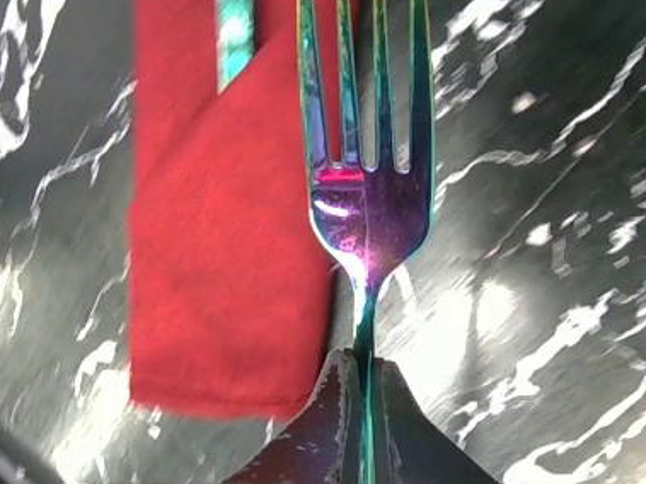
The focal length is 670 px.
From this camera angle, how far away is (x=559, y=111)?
9.31 inches

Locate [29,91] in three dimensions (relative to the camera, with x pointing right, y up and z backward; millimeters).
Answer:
(-131, 68, -315)

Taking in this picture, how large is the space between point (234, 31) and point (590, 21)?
0.417 ft

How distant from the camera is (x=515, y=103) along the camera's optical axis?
0.241m

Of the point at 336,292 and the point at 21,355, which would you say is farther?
the point at 21,355

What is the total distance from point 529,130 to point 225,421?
187 millimetres

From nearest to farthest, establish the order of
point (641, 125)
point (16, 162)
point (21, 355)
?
point (641, 125) → point (16, 162) → point (21, 355)

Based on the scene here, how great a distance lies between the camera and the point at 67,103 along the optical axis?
0.309 m

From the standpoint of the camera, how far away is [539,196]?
24.4 cm

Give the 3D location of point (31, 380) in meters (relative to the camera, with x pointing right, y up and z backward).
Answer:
(-0.148, -0.071, -0.348)

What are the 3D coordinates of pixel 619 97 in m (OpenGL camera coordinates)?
(0.104, 0.050, -0.229)

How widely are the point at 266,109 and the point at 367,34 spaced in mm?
47

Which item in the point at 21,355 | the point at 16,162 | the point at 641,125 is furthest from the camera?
the point at 21,355

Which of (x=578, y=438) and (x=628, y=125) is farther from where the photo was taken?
(x=578, y=438)

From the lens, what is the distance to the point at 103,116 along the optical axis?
0.304 m

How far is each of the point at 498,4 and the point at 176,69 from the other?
124mm

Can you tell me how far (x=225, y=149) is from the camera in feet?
0.841

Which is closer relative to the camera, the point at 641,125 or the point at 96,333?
the point at 641,125

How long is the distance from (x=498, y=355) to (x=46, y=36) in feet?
0.781

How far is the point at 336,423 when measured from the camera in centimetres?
10.0

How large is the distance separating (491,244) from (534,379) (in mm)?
57

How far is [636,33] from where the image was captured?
0.733 ft

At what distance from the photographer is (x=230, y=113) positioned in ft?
0.825
